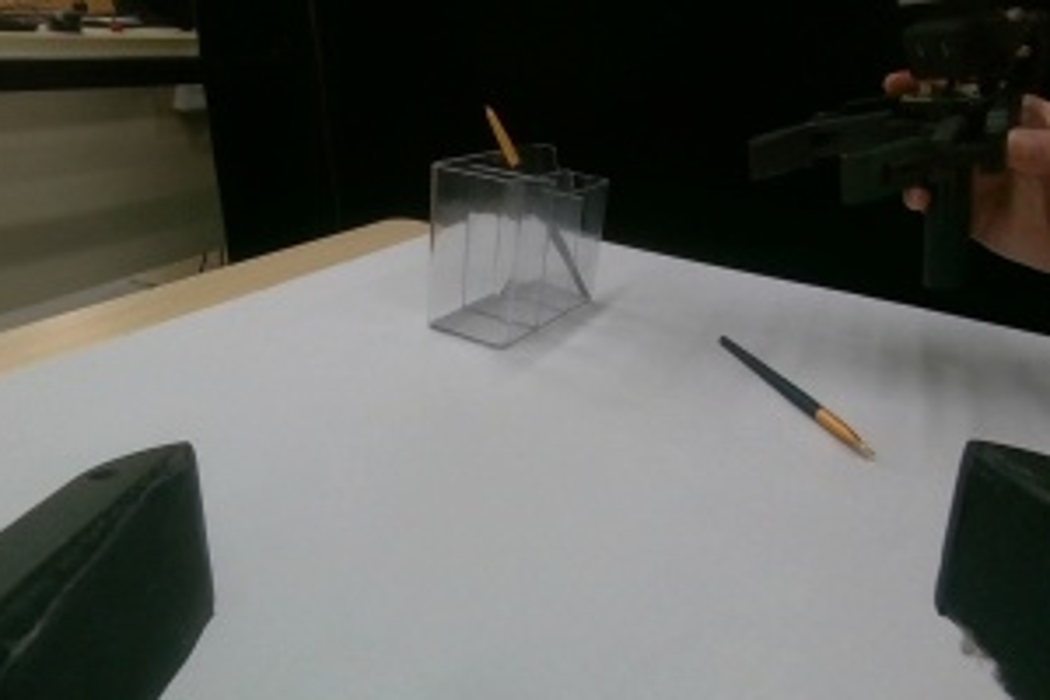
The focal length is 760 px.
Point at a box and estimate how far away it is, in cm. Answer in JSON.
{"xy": [516, 246], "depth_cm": 43.6}
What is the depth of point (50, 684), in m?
0.06
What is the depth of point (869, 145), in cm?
42.4
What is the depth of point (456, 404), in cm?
39.6
